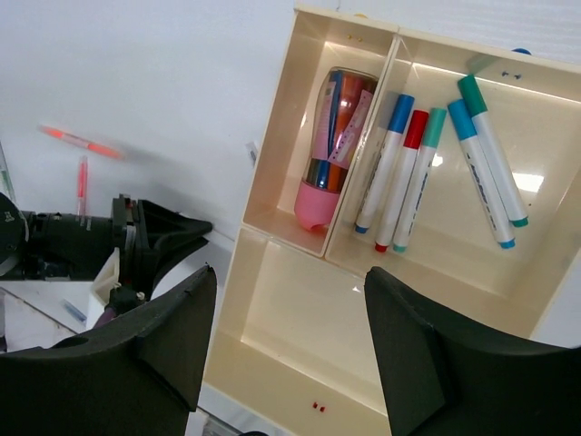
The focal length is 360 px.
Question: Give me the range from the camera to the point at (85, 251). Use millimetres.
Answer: 285 millimetres.

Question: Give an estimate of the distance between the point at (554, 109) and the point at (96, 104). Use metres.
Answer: 0.467 metres.

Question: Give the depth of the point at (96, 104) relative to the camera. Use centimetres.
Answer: 43.0 centimetres.

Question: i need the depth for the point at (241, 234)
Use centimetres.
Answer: 29.3 centimetres.

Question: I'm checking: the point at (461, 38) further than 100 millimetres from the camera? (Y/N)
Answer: Y.

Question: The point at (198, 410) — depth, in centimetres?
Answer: 46.6 centimetres.

